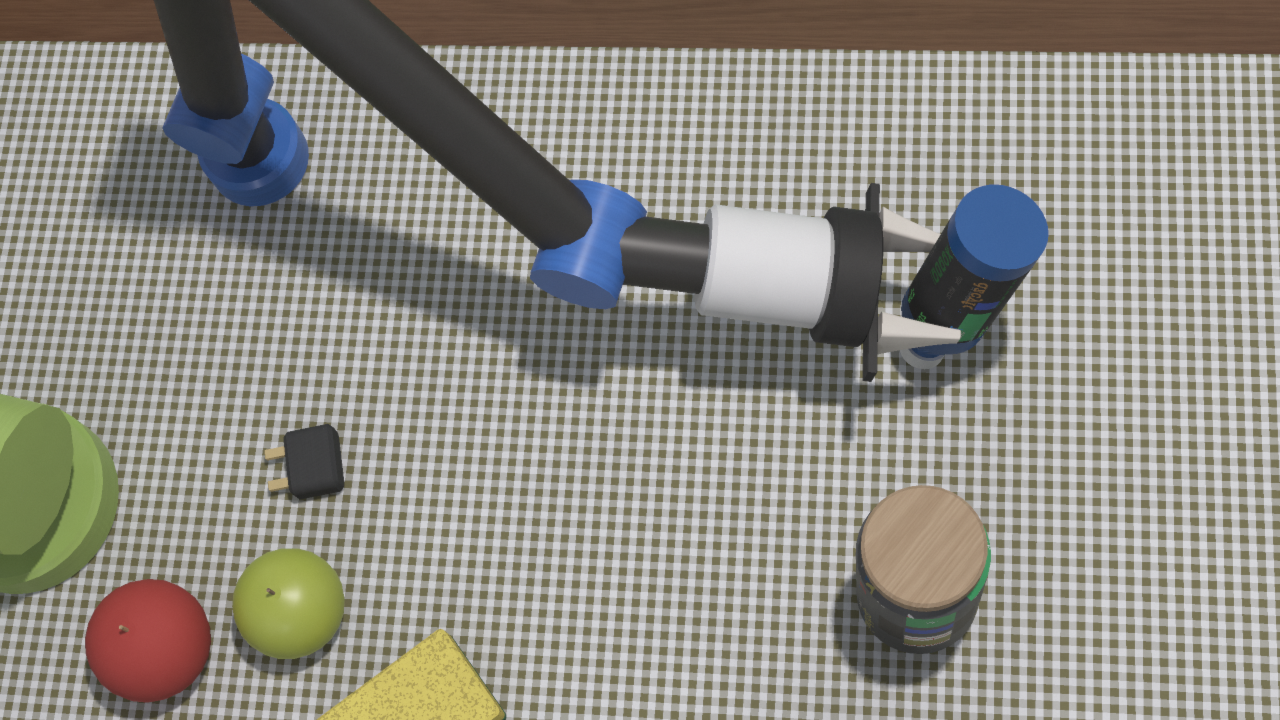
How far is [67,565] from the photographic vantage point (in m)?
1.198

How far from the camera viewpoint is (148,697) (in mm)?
1140

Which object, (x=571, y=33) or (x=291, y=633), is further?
(x=571, y=33)

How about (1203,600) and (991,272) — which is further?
(1203,600)

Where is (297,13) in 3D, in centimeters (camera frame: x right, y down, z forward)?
(-17.9, -18.2, 95.3)

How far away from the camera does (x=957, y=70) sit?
4.138 feet

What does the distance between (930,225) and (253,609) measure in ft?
1.672

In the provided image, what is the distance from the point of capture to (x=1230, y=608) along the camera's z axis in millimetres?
1123

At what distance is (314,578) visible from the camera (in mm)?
1139

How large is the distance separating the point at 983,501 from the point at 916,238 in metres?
0.178

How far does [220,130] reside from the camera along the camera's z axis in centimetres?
118.8

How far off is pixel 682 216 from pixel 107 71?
446mm

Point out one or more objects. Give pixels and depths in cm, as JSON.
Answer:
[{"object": "jar", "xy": [921, 568], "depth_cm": 101.1}, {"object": "bottle", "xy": [974, 268], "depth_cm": 103.9}]

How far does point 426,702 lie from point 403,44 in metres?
0.412

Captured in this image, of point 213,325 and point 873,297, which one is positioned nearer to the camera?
point 873,297

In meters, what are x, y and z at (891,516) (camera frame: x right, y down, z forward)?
(0.141, 0.088, 1.023)

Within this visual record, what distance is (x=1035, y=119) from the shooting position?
1243 millimetres

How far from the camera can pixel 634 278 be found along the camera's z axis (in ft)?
3.563
